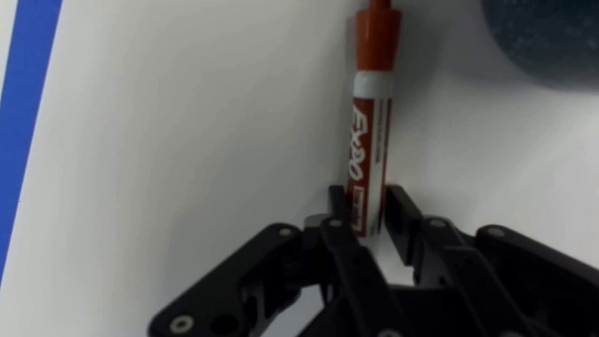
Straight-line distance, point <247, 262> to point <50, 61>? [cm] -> roughly 16.1 centimeters
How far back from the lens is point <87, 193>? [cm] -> roughly 19.9 centimeters
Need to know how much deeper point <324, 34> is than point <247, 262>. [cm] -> roughly 4.9 centimeters
